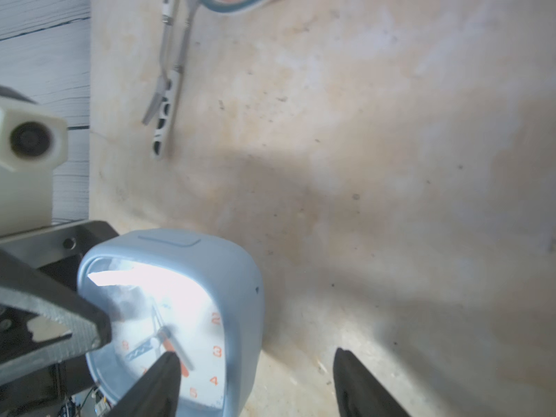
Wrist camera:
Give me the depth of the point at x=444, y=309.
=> About 9.0 cm
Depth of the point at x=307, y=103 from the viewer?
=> About 12.9 cm
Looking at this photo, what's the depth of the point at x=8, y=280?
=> About 9.3 cm
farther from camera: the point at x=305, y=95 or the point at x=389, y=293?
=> The point at x=305, y=95
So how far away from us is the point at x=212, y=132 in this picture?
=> About 18.6 cm
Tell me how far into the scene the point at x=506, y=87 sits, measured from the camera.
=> About 8.2 cm
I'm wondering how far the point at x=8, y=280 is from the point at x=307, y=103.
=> About 16.3 cm
